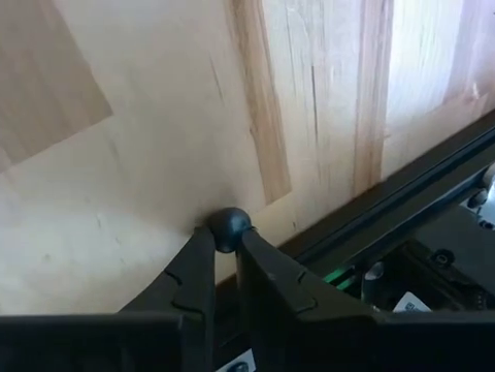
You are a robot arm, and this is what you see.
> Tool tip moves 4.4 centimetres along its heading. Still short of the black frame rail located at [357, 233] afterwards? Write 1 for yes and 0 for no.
0
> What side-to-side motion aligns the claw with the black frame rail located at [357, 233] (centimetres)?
right: 5.3 centimetres
